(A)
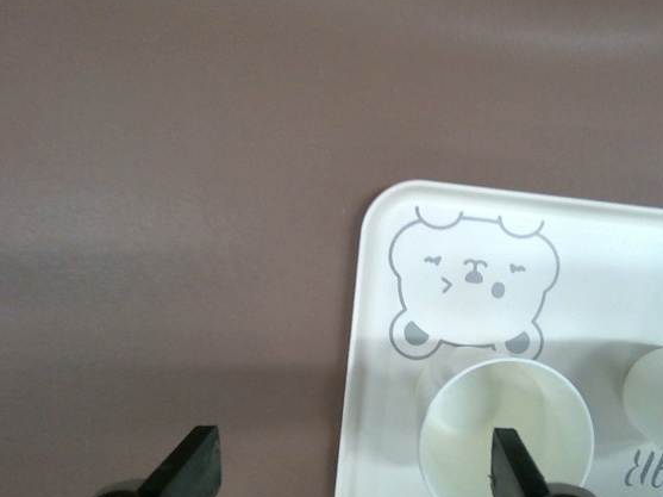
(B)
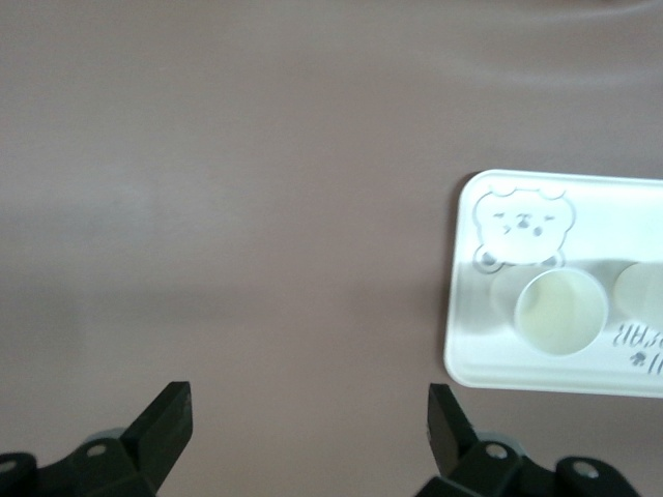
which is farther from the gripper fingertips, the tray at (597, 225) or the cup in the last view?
The tray
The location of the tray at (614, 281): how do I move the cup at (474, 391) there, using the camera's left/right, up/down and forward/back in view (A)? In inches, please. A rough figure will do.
3 inches to the right, 3 inches up, 0 inches forward
